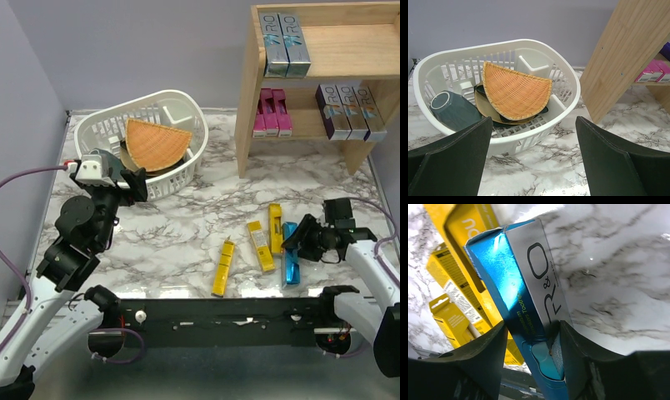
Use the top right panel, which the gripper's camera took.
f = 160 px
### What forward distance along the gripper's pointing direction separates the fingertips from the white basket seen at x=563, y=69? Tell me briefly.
32.6 cm along the approach axis.

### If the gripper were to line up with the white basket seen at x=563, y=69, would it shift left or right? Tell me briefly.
The answer is right.

